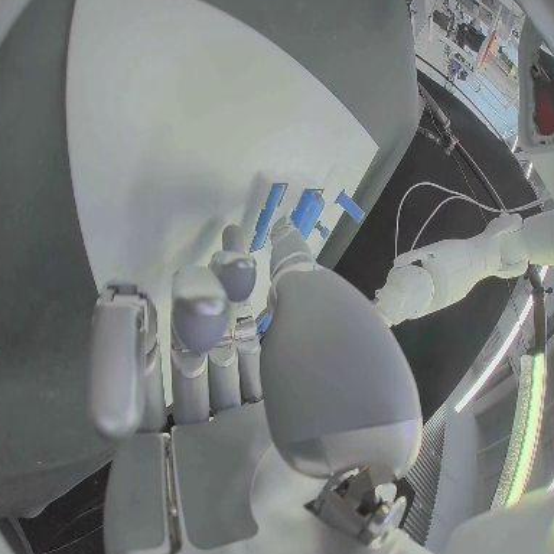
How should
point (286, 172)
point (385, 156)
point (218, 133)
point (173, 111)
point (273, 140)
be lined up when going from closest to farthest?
point (173, 111)
point (218, 133)
point (273, 140)
point (286, 172)
point (385, 156)

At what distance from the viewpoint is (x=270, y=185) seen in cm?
15.0

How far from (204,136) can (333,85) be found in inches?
4.61

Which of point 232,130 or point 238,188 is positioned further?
point 238,188

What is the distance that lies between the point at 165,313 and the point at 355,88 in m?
0.24

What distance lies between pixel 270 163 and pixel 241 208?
0.03 meters

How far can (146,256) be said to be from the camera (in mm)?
98

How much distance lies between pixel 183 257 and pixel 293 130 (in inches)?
4.26

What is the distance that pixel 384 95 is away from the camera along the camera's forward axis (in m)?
0.20

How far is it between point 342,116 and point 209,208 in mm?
149

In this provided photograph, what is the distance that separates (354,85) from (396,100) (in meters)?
0.17

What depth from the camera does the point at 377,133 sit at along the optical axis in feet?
0.83

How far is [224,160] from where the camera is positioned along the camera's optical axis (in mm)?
103

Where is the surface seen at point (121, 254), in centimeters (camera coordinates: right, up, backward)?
(-8.2, 1.0, -8.3)

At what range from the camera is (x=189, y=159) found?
0.09 metres

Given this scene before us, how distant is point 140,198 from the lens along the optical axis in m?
0.08

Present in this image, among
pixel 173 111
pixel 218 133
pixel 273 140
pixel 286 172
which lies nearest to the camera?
pixel 173 111

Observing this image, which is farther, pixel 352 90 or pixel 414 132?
pixel 414 132

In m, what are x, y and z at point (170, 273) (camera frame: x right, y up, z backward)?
(-0.073, 0.002, -0.123)

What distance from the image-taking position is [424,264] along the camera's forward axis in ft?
1.09

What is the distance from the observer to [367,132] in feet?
0.74

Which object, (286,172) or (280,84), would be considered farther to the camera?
(286,172)

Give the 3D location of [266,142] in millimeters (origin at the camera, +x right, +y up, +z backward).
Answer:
(-7, 72, -118)
